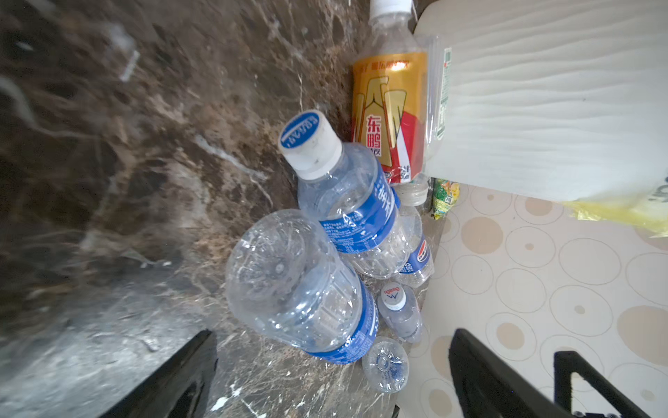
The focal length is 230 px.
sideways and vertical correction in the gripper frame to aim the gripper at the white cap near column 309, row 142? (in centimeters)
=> 0.9 to the left, 6.3 up
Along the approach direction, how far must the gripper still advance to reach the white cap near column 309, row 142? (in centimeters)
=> 5.7
